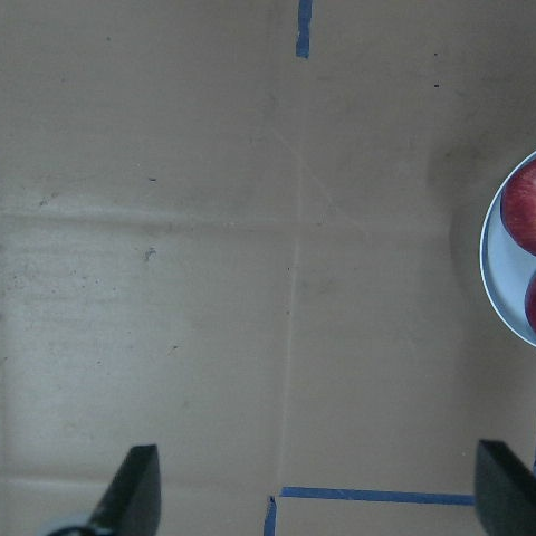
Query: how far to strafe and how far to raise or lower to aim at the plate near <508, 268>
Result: I'd say 17.5 centimetres to the right and 3.1 centimetres up.
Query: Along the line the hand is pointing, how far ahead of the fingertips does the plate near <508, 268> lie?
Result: Close to 26.7 centimetres.
